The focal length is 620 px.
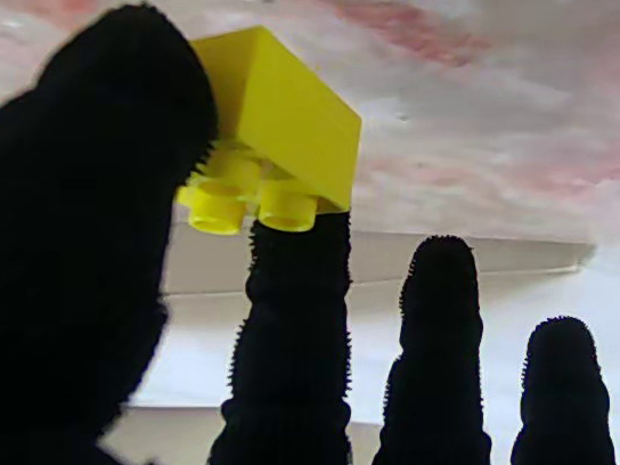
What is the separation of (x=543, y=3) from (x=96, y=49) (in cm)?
12.3

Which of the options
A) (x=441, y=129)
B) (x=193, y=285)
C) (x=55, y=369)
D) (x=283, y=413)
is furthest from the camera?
(x=193, y=285)

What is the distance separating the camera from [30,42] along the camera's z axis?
0.247 meters

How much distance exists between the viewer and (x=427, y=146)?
10.49 inches

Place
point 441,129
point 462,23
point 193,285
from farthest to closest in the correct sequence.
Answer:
point 193,285
point 441,129
point 462,23

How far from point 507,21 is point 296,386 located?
0.116m

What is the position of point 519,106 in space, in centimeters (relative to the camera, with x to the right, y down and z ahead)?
(7.6, -4.5, 21.4)

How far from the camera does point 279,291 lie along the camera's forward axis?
0.131 meters

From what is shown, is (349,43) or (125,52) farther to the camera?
(349,43)

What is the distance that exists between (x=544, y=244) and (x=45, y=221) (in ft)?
1.175

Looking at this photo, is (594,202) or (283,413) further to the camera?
(594,202)

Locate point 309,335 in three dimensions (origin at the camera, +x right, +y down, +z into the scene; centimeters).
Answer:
(0.1, 2.0, 12.7)

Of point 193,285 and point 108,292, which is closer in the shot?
point 108,292

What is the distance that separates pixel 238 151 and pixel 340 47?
10.8cm

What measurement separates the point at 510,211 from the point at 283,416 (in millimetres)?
245

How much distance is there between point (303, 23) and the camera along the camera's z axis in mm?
192

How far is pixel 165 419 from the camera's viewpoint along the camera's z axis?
17.94 inches

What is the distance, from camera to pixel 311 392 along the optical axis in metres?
0.121

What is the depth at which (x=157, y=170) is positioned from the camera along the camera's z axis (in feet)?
0.248

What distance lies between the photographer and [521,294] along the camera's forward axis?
14.71 inches

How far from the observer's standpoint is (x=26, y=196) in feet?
0.214

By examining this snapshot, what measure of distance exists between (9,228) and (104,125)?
1.6cm

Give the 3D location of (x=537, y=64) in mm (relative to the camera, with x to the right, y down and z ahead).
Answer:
(71, -53, 185)
